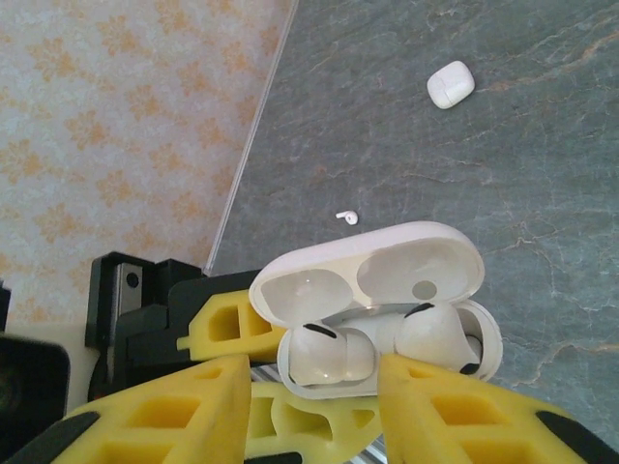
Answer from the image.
range to the earbud at pixel 325,357 from gripper tips: 4 millimetres
the charging case at pixel 413,263 along-axis offset from the fingertips: 8 millimetres
vertical error from the tool axis to the charging case at pixel 413,263, wrist view: up by 26 millimetres
required lateral move for the charging case at pixel 413,263: right
